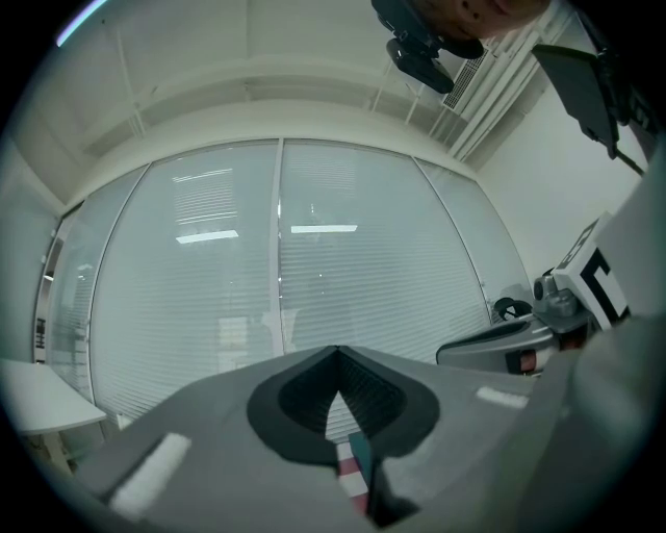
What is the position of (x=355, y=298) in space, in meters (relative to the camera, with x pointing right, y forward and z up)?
(0.075, 0.550, -0.108)

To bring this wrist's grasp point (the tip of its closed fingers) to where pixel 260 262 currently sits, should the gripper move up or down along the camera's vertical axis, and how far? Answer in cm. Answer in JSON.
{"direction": "up", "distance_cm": 7.2}

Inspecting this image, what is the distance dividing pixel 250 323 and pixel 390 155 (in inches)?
53.52

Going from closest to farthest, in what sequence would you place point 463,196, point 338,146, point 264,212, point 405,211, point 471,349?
point 471,349 → point 264,212 → point 405,211 → point 338,146 → point 463,196

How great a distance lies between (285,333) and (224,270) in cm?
31.1

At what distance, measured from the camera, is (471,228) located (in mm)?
877

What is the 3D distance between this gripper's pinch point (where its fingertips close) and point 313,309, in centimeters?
41.6

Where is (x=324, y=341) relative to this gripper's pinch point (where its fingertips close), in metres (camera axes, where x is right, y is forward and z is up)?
(-0.041, 0.367, -0.185)

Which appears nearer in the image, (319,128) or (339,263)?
(339,263)

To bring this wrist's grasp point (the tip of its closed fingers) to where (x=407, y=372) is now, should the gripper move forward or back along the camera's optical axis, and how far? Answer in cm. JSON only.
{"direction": "back", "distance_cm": 5.0}

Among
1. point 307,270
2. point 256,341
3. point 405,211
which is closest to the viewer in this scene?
point 256,341

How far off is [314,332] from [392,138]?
165.2 centimetres

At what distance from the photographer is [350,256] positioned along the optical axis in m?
0.609

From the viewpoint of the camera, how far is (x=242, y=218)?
58.1 cm

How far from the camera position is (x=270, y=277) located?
1.685ft

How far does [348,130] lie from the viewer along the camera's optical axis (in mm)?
1041

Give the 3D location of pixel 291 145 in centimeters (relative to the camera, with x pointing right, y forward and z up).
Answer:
(-27.3, 84.2, 79.1)

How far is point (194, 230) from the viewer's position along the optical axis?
515 millimetres

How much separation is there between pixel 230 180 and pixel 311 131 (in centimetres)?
73.0

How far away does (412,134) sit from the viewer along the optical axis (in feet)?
4.401

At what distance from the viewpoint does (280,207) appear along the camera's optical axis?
2.082 feet

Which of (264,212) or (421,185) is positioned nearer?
(264,212)

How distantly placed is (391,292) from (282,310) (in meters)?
0.405

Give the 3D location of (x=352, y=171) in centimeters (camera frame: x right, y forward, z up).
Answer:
(10.3, 82.5, 56.3)

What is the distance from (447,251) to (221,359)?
1086mm

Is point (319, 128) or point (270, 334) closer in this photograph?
point (270, 334)

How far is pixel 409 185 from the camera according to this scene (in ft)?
2.900
